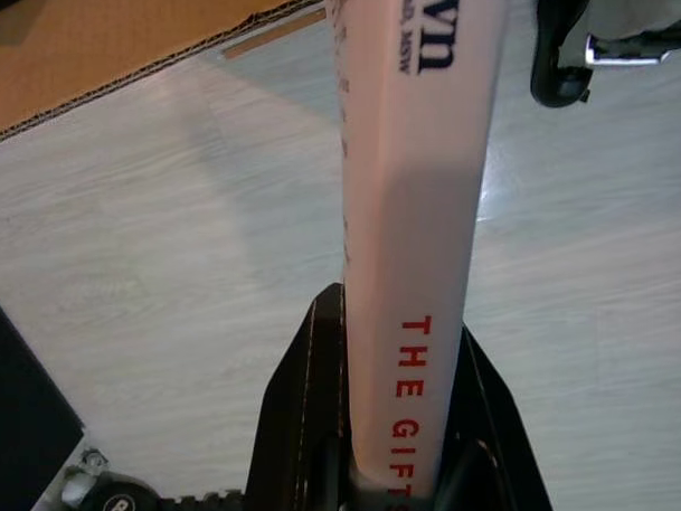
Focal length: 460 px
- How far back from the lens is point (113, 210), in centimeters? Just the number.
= 65.8
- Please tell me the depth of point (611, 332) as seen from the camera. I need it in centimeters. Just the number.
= 64.6
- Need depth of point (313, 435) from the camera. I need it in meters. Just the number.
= 0.065
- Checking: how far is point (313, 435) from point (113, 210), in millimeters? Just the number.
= 681
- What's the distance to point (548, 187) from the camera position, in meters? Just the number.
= 0.576
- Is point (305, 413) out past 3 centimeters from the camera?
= yep
